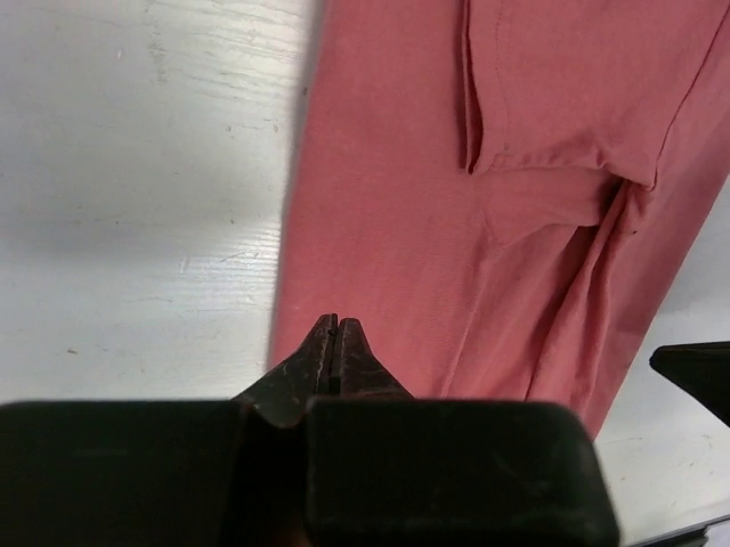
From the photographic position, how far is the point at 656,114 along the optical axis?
0.771 ft

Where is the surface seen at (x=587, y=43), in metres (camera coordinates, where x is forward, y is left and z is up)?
(0.208, -0.109, 0.110)

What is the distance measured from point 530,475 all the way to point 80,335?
0.658 ft

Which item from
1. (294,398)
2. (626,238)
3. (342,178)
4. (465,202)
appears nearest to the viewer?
(294,398)

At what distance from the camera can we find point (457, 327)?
0.832 feet

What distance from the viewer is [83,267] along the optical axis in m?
0.174

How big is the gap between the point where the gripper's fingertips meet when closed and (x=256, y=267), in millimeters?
67

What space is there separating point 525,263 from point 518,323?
0.137 ft

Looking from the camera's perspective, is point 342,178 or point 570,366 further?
point 570,366

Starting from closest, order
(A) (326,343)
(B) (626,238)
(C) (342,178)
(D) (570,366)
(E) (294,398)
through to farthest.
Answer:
(E) (294,398) < (A) (326,343) < (C) (342,178) < (B) (626,238) < (D) (570,366)

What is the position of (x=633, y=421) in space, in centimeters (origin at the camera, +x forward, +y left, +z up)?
(37.7, -23.6, -12.2)

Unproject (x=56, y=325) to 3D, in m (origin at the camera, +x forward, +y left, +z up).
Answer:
(0.181, 0.122, -0.019)

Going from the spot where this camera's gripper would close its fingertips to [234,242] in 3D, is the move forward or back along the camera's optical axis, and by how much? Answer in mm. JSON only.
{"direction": "forward", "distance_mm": 42}

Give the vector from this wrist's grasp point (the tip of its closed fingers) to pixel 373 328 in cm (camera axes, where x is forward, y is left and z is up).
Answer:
(8.3, -1.4, -1.0)

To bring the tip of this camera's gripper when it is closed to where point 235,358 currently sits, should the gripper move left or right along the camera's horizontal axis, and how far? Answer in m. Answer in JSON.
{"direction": "left", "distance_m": 0.053}

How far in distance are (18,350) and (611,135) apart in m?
0.294

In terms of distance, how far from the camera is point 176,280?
0.189 meters

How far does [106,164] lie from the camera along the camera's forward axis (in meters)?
0.163

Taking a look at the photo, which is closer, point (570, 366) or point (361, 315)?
point (361, 315)

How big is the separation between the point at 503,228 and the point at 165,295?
0.166 meters

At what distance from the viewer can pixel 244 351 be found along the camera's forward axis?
0.705ft

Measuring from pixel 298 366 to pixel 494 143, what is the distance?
0.508ft

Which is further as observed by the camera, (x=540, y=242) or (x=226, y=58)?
(x=540, y=242)

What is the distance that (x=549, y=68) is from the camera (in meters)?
0.207

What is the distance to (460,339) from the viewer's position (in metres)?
0.257

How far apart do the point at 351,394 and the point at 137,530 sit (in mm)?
56

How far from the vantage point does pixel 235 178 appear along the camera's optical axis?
7.13 inches
